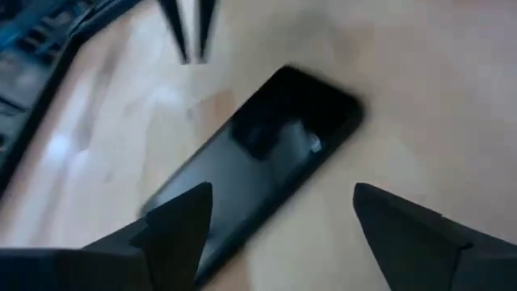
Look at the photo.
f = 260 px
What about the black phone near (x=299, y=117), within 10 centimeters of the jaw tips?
yes
